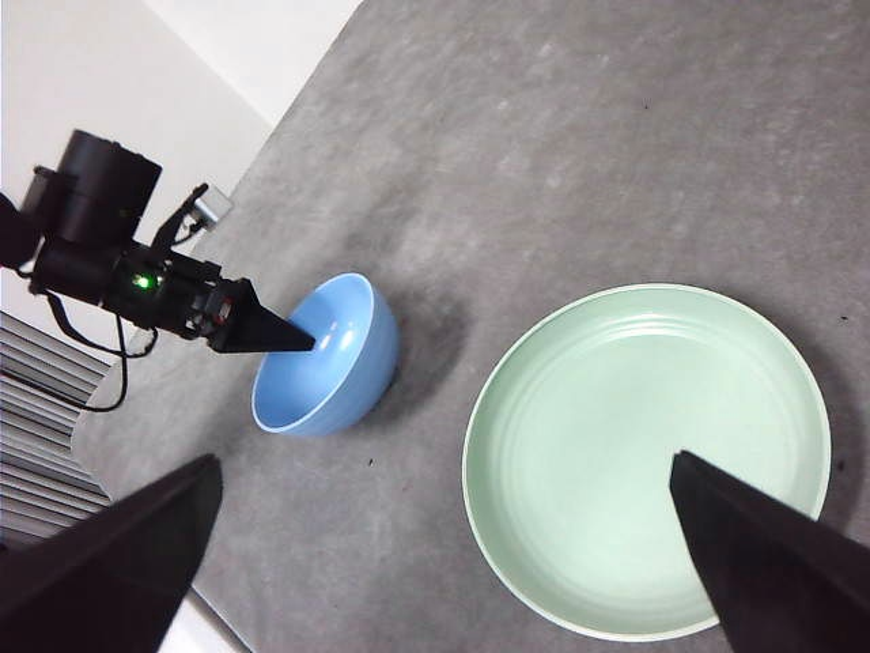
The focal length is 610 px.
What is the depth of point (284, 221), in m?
0.73
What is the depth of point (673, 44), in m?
0.51
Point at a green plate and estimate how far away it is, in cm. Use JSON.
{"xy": [635, 374], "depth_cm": 37.5}
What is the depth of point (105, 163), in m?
0.40
